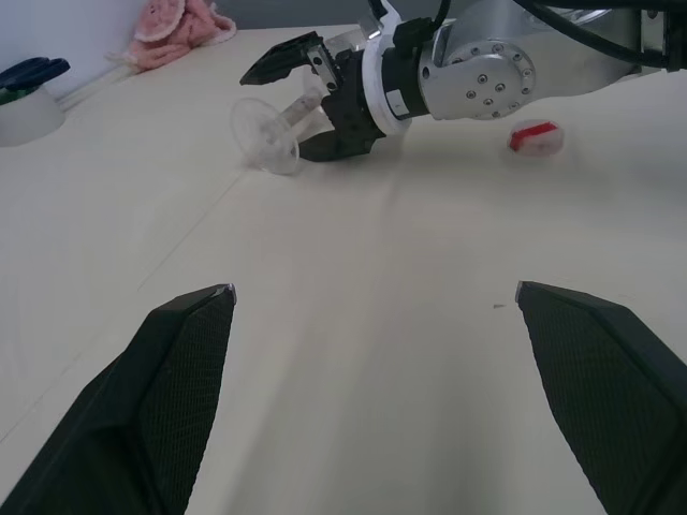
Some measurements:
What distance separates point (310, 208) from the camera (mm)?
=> Looks like 319 mm.
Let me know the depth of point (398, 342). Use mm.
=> It's roughly 223 mm from the lens.
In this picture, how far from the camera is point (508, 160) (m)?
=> Roughly 0.323 m.
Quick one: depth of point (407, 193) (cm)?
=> 31.4 cm or so.
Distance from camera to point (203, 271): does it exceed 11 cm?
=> Yes.
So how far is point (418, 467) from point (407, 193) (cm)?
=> Approximately 19.3 cm.
